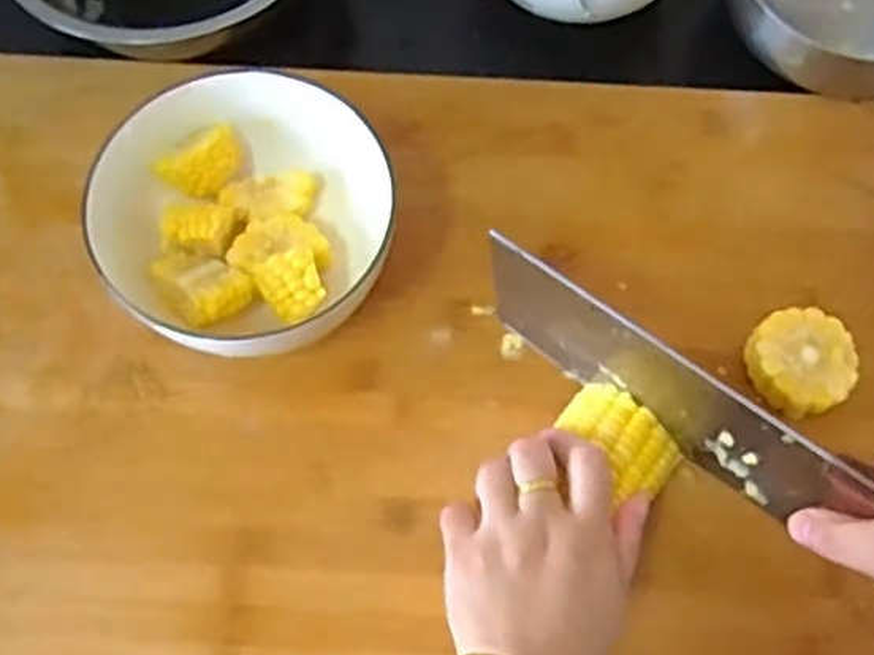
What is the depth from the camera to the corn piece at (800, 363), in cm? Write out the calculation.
Edge pixels: (743, 362), (859, 362)
Actual size parallel to the image plane ≈ 6.2 cm
Apparent size = 859 − 743 = 116 px
Focal length ≈ 950 px
Depth = focal length × actual size / apparent size = 950 × 6.2 / 116 = 50.8 cm
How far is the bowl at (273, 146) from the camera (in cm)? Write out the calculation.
Edge pixels: (82, 214), (396, 214)
Actual size parallel to the image plane ≈ 16.5 cm
Apparent size = 396 − 82 = 314 px
Depth = focal length × actual size / apparent size = 950 × 16.5 / 314 = 49.9 cm
